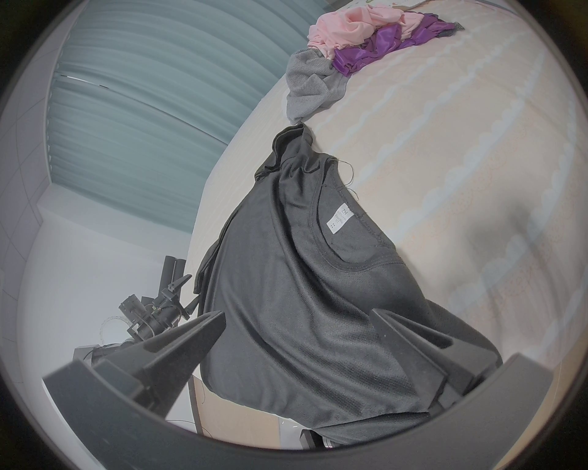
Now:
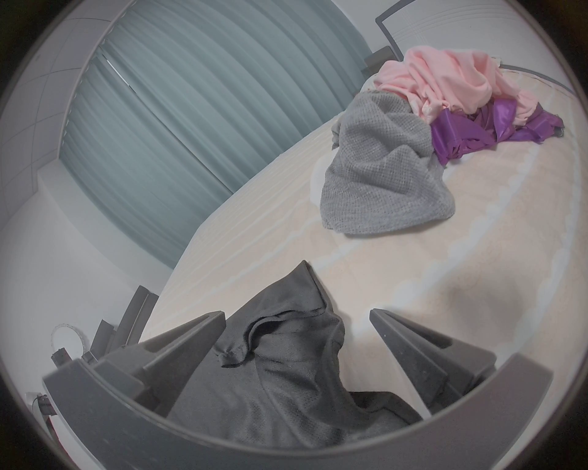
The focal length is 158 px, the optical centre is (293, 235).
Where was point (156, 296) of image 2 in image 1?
[183, 260]
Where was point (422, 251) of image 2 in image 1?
[327, 113]
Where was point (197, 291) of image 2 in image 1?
[226, 200]
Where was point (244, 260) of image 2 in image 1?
[253, 162]
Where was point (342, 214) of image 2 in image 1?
[295, 112]
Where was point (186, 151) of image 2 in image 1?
[176, 121]
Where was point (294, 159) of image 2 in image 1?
[274, 99]
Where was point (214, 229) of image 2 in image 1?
[224, 170]
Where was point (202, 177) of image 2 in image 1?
[197, 140]
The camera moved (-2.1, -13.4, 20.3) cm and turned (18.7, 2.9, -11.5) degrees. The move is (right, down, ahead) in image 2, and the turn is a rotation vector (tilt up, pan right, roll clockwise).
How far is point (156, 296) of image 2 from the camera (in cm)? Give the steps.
Match in image 1: (183, 260)
Lens distortion: too large to triangulate
Estimated depth: about 160.9 cm
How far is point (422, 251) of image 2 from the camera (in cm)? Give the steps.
Match in image 1: (327, 113)
Lens distortion: too large to triangulate
Estimated depth: about 10.7 cm
